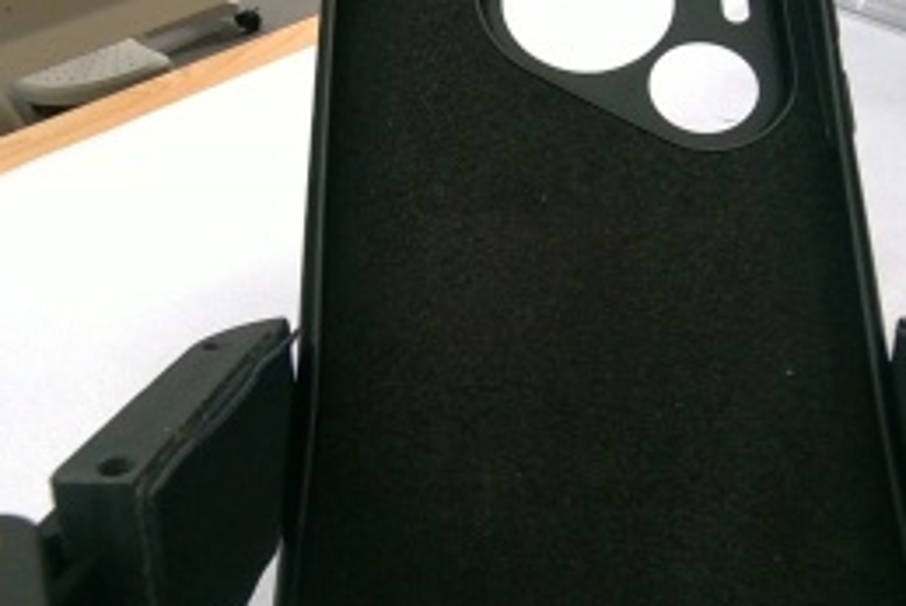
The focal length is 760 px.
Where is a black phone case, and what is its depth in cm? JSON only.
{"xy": [603, 541], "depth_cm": 8.7}
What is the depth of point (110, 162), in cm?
35.0
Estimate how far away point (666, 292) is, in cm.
9.6
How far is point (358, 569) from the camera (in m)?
0.09
